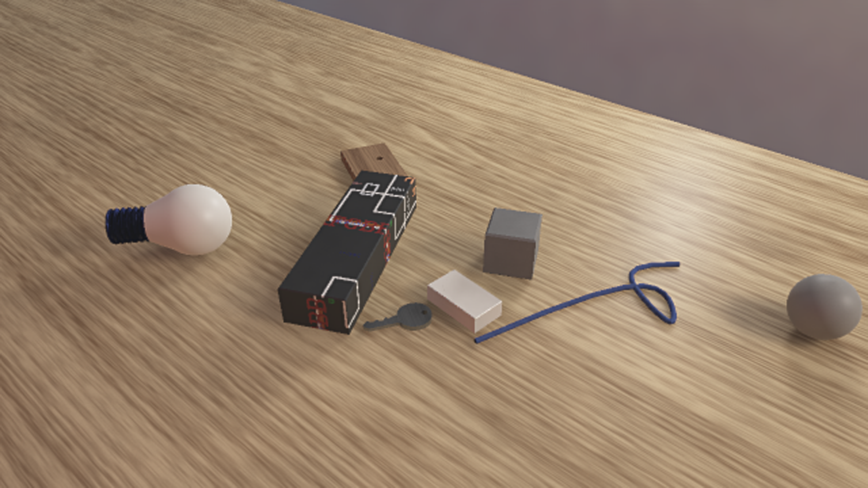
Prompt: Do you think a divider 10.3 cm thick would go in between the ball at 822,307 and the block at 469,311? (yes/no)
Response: yes

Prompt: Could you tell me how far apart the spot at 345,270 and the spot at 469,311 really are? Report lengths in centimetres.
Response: about 8.2 cm

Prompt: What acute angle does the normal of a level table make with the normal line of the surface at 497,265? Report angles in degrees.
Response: about 90°

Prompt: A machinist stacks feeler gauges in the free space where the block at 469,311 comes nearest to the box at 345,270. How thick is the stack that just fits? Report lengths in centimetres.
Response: about 3.8 cm

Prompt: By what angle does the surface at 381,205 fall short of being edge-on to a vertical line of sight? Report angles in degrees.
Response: about 90°

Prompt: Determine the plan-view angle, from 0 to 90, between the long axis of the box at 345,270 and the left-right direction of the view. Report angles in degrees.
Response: about 75°

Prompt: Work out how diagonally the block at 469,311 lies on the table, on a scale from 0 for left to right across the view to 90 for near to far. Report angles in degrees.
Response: about 48°

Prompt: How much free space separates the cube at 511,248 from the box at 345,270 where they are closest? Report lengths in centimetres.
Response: about 6.7 cm

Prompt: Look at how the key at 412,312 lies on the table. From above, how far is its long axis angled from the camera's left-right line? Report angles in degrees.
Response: about 26°

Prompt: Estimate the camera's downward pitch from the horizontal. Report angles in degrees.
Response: about 36°

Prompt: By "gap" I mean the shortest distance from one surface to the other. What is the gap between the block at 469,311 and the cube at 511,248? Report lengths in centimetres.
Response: about 2.2 cm

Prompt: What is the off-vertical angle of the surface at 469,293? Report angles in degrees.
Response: about 90°

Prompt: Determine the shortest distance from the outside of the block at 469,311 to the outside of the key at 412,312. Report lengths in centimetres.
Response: about 0.7 cm

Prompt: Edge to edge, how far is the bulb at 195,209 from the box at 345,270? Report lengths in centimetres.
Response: about 6.7 cm

